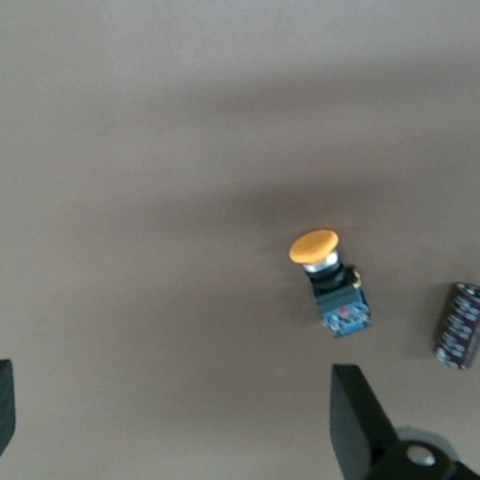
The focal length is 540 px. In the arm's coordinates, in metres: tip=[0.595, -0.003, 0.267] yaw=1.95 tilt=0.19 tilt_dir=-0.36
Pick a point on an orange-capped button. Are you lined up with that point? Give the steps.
Orange-capped button: at (330, 279)
Where the gripper would land: (240, 170)
Error right in the image: about 0.070 m
Error up in the image: about -0.078 m
Image right, in the arm's axes = (cos(yaw), sin(yaw)) = (cos(1.95), sin(1.95)) = (-0.370, 0.929)
Image up, in the arm's axes = (-sin(yaw), cos(yaw)) = (-0.929, -0.370)
Move = error right * image right + error up * image up = 0.070 * (-0.370, 0.929) + (-0.078) * (-0.929, -0.370) = (0.047, 0.094) m
Target = tip + move = (0.595, -0.003) + (0.047, 0.094) = (0.642, 0.091) m
Distance to move = sqrt(0.047^2 + 0.094^2) = 0.105 m
Lined up (within 0.02 m)? 0.105 >= 0.02, so no
